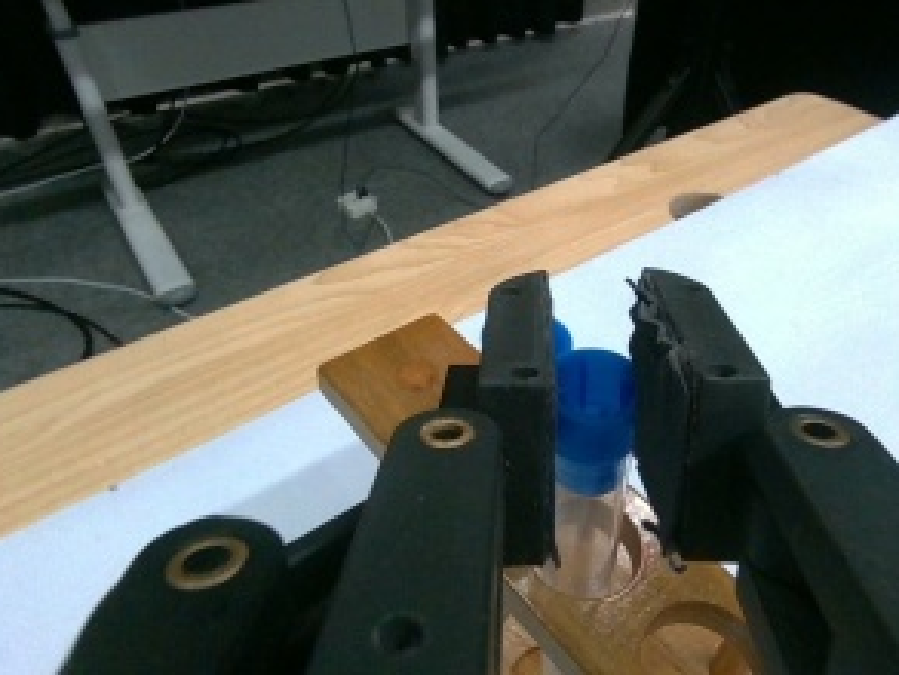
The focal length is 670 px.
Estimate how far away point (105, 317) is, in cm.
120.4
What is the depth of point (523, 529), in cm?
8.1
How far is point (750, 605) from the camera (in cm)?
7.3
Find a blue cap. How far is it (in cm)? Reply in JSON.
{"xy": [596, 375], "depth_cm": 9.4}
